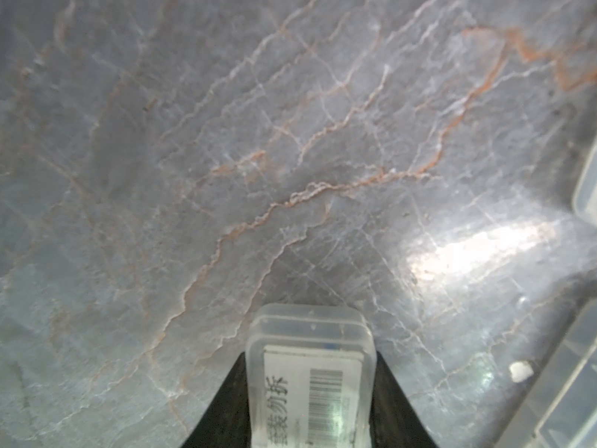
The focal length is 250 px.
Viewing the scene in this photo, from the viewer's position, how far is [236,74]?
7.2 cm

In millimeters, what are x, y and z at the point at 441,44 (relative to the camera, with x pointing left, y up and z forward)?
(-37, 44, 63)

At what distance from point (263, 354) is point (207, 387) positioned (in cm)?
5.4

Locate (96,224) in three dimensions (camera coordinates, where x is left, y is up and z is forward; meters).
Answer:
(0.072, 0.000, 0.093)

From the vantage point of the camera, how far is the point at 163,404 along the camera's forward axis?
11.8 centimetres

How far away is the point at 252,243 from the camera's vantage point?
87mm

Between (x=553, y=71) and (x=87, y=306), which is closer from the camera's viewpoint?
(x=553, y=71)

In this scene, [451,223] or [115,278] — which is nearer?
[451,223]

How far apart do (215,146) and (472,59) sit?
2.97 inches

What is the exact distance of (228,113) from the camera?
0.248ft

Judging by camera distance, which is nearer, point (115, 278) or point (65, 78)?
point (65, 78)

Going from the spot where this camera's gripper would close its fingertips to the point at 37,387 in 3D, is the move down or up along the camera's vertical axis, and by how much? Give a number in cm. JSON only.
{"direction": "down", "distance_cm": 2.2}

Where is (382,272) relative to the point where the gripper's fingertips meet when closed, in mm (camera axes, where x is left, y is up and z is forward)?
(-24, 34, -11)

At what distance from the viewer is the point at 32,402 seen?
0.128 metres

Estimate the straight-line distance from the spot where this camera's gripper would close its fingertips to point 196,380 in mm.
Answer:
52

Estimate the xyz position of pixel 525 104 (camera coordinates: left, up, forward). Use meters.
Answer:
(-0.061, 0.030, 0.065)

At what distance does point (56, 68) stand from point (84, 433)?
0.506ft

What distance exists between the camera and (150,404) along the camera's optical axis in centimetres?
11.8

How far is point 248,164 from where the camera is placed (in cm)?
7.9

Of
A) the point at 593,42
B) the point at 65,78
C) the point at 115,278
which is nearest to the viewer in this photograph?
the point at 593,42

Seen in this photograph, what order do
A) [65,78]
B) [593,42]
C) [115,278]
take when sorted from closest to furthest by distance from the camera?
[593,42], [65,78], [115,278]

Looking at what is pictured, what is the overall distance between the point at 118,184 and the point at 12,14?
0.164 ft

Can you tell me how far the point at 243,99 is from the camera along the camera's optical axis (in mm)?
74

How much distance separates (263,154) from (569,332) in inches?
4.54

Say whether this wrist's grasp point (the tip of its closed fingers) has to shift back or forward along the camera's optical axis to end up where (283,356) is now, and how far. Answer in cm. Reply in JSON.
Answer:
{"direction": "back", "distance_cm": 2.0}

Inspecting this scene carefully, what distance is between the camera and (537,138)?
6.7 cm

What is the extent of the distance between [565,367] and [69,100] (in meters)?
0.179
